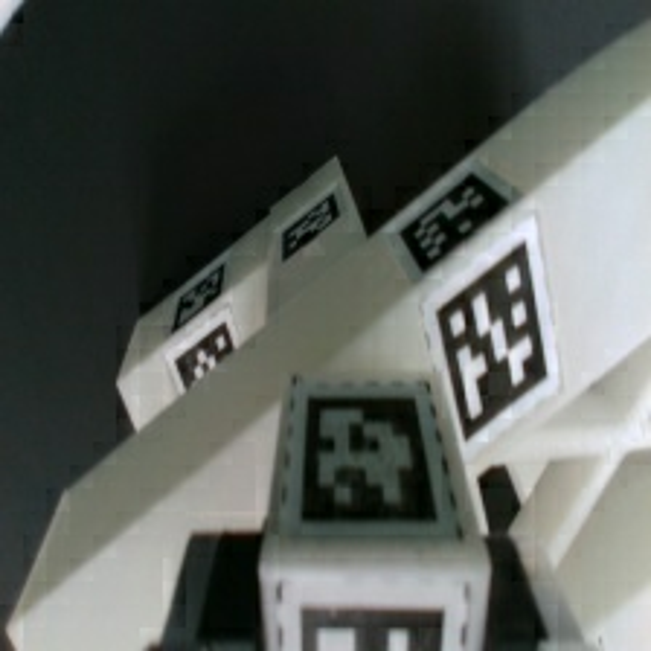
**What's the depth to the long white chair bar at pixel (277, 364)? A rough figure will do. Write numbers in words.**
Four inches.

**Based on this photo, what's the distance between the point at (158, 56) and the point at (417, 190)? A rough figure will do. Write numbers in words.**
Four inches.

